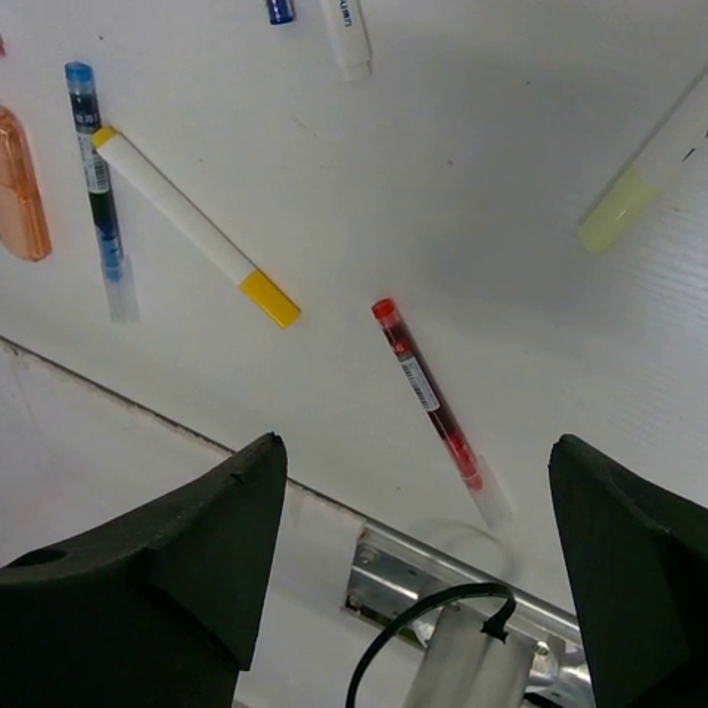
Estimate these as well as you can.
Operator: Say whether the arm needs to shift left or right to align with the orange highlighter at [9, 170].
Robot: left
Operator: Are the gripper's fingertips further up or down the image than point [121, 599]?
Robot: up
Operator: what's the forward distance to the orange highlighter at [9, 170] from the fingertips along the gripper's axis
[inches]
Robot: 7.4
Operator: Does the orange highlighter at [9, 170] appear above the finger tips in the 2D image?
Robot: yes
